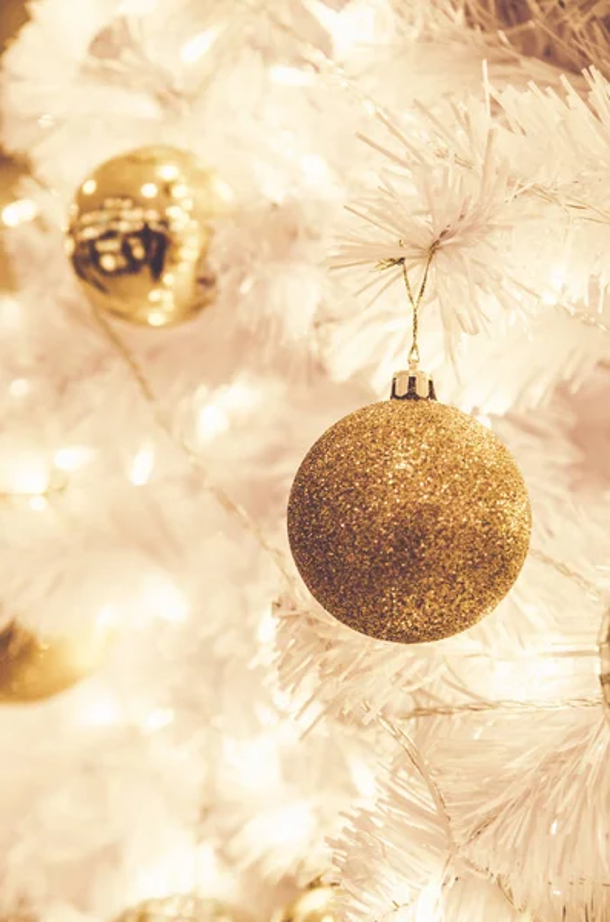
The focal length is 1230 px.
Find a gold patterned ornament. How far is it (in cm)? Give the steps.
Position in the image: (407, 518)
Opposite edges: (407, 374), (411, 641)
Apparent size = sqrt((411 - 407)^2 + (641 - 374)^2) = 267 px
Actual size: about 6.2 cm
Distance = focal length * actual size / apparent size = 1230 * 6.2 / 267 = 28.6 cm
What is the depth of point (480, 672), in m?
0.349
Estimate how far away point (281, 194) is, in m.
0.418
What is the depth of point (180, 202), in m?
0.419
